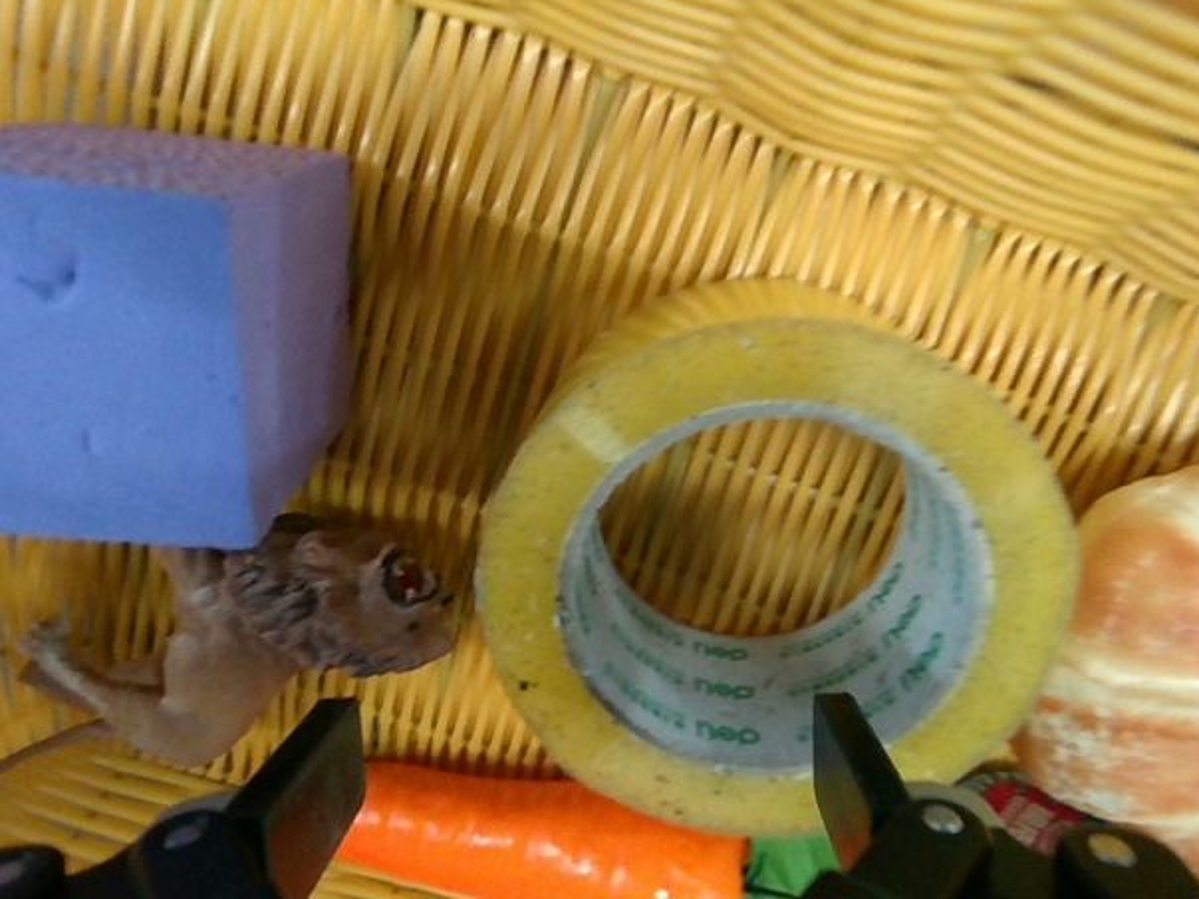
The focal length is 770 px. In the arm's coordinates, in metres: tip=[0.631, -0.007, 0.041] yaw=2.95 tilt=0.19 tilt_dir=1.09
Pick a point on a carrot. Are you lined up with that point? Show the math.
Carrot: pixel (483, 838)
Where the gripper would land: (589, 705)
Offset right in the image ≈ -0.031 m
Offset up in the image ≈ -0.053 m
Image right, in the arm's axes = (cos(yaw), sin(yaw)) = (cos(2.95), sin(2.95)) = (-0.982, 0.190)
Image up, in the arm's axes = (-sin(yaw), cos(yaw)) = (-0.190, -0.982)
Move = offset right * image right + offset up * image up = -0.031 * (-0.982, 0.190) + (-0.053) * (-0.190, -0.982) = (0.041, 0.046) m
New position = tip + move = (0.631, -0.007) + (0.041, 0.046) = (0.672, 0.039) m
Length of the move = sqrt(0.041^2 + 0.046^2) = 0.062 m
Lined up (within 0.02 m)? 0.062 >= 0.02, so no
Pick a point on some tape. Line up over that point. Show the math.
Tape: pixel (685, 721)
Where the gripper would land: (589, 705)
Offset right in the image ≈ 0.021 m
Offset up in the image ≈ -0.007 m
Image right, in the arm's axes = (cos(yaw), sin(yaw)) = (cos(2.95), sin(2.95)) = (-0.982, 0.190)
Image up, in the arm's axes = (-sin(yaw), cos(yaw)) = (-0.190, -0.982)
Move = offset right * image right + offset up * image up = 0.021 * (-0.982, 0.190) + (-0.007) * (-0.190, -0.982) = (-0.019, 0.011) m
New position = tip + move = (0.631, -0.007) + (-0.019, 0.011) = (0.612, 0.004) m
Length of the move = sqrt((-0.019)^2 + 0.011^2) = 0.022 m
Lined up to begin with (within 0.02 m)? 0.022 >= 0.02, so no
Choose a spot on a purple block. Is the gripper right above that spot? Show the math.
Purple block: pixel (179, 364)
Where the gripper would land: (589, 705)
Offset right in the image ≈ -0.060 m
Offset up in the image ≈ 0.080 m
Image right, in the arm's axes = (cos(yaw), sin(yaw)) = (cos(2.95), sin(2.95)) = (-0.982, 0.190)
Image up, in the arm's axes = (-sin(yaw), cos(yaw)) = (-0.190, -0.982)
Move = offset right * image right + offset up * image up = -0.060 * (-0.982, 0.190) + 0.080 * (-0.190, -0.982) = (0.044, -0.090) m
New position = tip + move = (0.631, -0.007) + (0.044, -0.090) = (0.675, -0.097) m
Length of the move = sqrt(0.044^2 + (-0.090)^2) = 0.100 m
Lined up (within 0.02 m)? 0.100 >= 0.02, so no
